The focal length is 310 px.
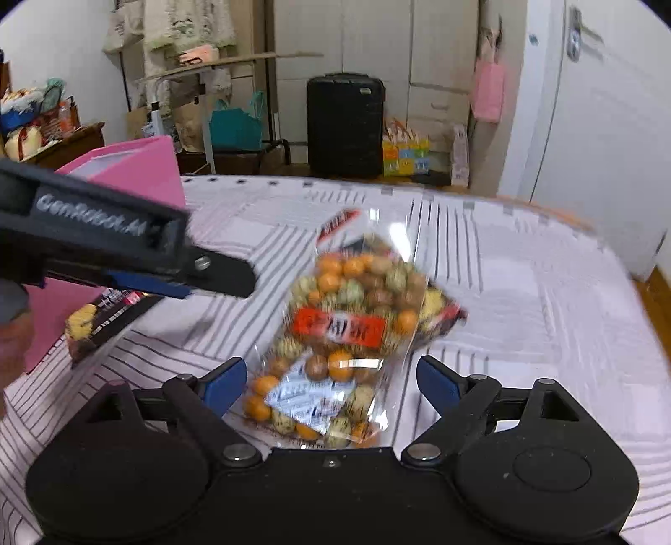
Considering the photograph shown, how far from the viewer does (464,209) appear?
36.9 centimetres

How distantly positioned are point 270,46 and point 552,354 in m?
1.708

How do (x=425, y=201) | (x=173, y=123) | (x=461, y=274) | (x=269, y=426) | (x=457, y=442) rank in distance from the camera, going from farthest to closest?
(x=173, y=123) > (x=425, y=201) > (x=461, y=274) > (x=269, y=426) > (x=457, y=442)

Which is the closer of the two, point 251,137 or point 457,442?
point 457,442

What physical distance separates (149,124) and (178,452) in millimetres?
1894

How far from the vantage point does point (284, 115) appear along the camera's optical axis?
1.488m

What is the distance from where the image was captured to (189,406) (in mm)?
74

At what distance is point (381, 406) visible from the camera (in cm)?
17.2

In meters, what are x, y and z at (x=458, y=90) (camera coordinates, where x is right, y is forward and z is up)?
(0.670, 1.297, 1.061)

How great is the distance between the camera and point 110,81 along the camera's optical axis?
1.180m

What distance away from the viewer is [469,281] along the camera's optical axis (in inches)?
10.23

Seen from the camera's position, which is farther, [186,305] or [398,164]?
[398,164]

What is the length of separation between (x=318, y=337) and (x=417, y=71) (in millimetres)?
1649

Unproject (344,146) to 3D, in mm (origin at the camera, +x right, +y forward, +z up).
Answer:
(68, 1406, 710)

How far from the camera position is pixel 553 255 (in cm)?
29.0

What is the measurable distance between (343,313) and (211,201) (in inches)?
11.87

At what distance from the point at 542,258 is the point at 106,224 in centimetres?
36.6

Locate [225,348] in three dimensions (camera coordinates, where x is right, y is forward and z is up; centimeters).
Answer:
(-7.4, 21.0, -3.9)

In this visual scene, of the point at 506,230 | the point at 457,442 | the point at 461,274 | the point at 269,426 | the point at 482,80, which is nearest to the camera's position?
the point at 457,442

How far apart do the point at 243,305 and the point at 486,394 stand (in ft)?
0.653

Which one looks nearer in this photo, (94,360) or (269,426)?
(269,426)

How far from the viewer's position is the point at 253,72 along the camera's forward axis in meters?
1.395

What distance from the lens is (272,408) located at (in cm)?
16.1
